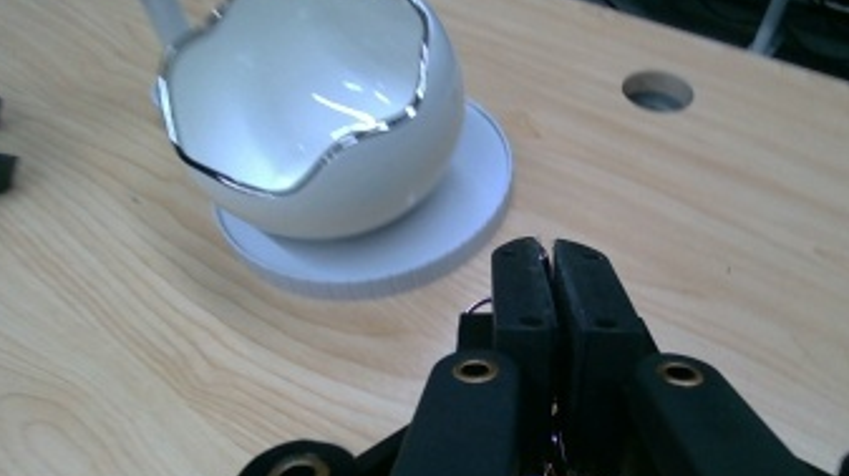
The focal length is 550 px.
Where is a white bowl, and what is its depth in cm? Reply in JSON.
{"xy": [311, 89], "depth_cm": 30.6}
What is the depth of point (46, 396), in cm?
24.1
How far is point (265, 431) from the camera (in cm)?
23.2
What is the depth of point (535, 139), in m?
0.349
